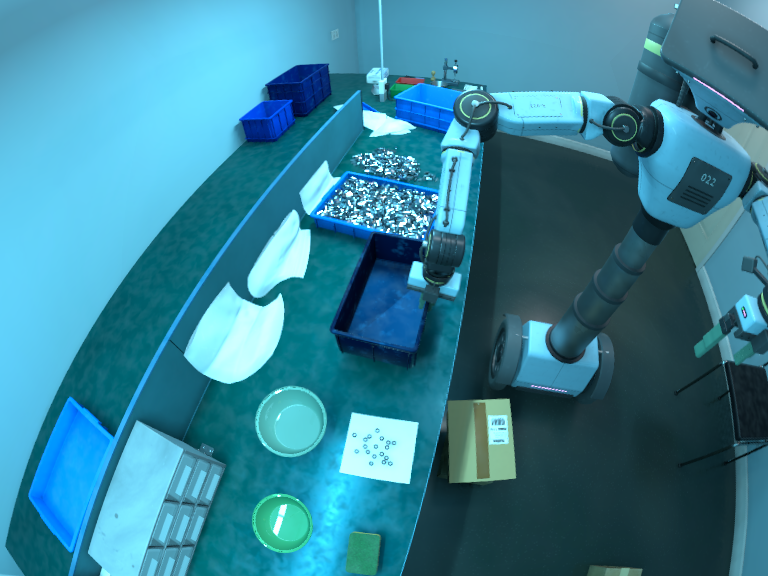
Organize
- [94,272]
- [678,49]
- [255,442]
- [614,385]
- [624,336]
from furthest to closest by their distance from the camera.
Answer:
[624,336], [614,385], [94,272], [255,442], [678,49]

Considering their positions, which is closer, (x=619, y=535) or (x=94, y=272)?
(x=94, y=272)

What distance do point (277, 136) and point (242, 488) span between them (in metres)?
1.592

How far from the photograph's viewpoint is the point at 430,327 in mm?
905

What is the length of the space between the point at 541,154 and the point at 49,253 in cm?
362.6

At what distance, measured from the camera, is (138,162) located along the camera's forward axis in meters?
1.030

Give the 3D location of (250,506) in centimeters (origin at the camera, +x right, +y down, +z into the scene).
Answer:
(-31.1, 50.9, 62.0)

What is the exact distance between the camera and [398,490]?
0.651m

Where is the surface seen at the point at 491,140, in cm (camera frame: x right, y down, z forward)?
(107.0, -146.8, 299.2)

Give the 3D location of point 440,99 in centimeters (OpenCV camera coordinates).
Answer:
(32.5, -108.4, 169.6)

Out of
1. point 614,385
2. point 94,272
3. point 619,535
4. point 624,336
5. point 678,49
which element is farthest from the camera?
point 624,336

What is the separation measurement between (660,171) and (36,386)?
1.936 metres

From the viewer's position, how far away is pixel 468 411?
1.189 meters

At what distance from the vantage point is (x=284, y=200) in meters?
1.038

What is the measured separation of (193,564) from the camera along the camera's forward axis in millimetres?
511

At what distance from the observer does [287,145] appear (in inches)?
61.20

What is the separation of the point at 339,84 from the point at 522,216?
1661 millimetres

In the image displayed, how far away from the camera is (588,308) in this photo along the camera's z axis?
997mm

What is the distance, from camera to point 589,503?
3.719 ft

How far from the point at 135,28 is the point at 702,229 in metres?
3.863

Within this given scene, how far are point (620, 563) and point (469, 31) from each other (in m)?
3.962

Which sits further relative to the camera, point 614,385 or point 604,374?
point 614,385

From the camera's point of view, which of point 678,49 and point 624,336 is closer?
point 678,49
